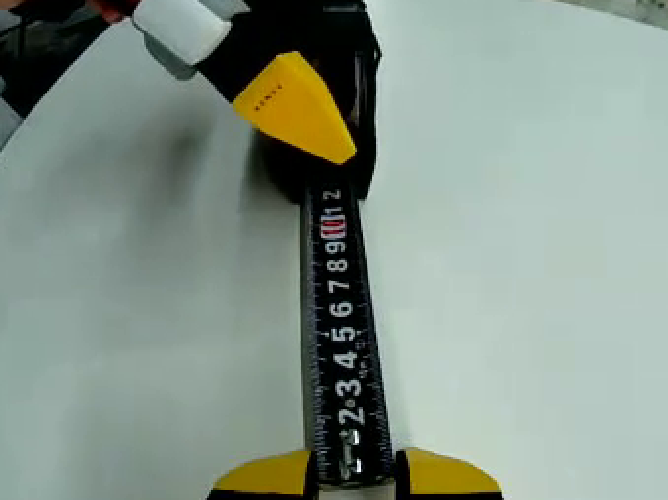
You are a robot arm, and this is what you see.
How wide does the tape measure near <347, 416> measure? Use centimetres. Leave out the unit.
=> 2.3
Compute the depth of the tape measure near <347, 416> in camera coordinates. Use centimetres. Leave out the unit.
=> 11.3
